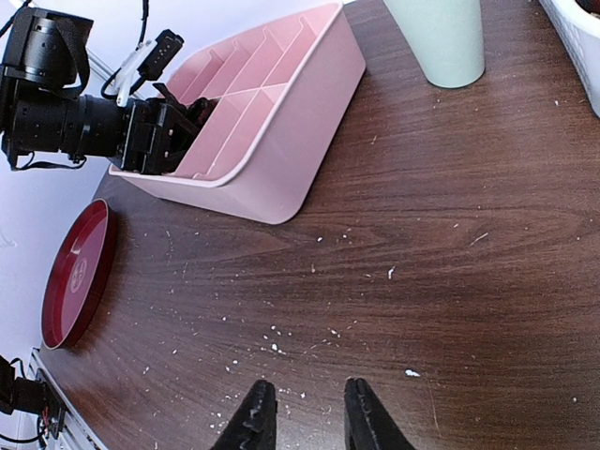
Input: Could you figure out which of the point at (74, 353) and the point at (339, 63) is farther away?
Output: The point at (74, 353)
Input: whether the point at (58, 338) is farther from the viewer than the point at (291, 364)
Write 1 for yes and 0 for no.
Output: 1
Input: What's the camera depth reading for the point at (107, 161) in m?
Output: Approximately 0.708 m
Input: How far is the point at (293, 312) from where the picture was taken in m?
Output: Approximately 0.233 m
Input: Is the point at (553, 146) nearer than 0.3 m to the camera or not? Write 1 for yes and 0 for no.
Output: 1
